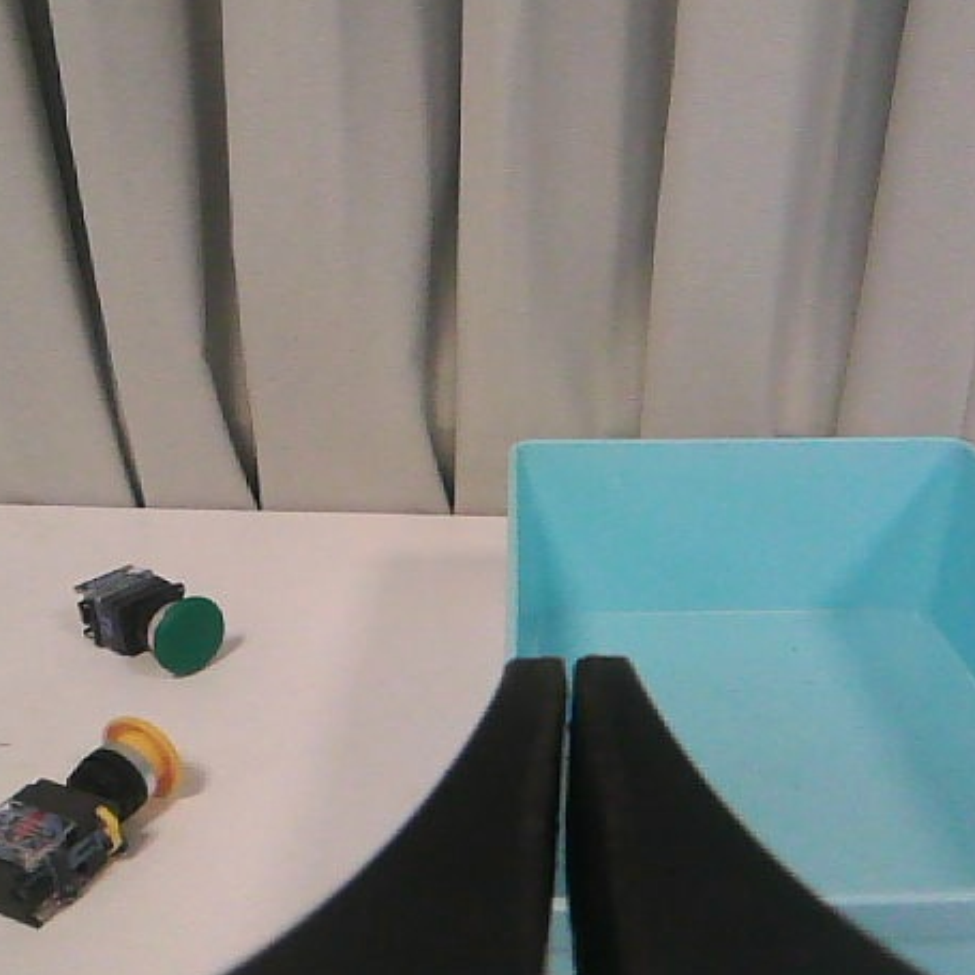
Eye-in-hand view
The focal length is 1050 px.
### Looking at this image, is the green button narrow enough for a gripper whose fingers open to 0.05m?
Yes

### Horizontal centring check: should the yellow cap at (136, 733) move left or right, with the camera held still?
Right

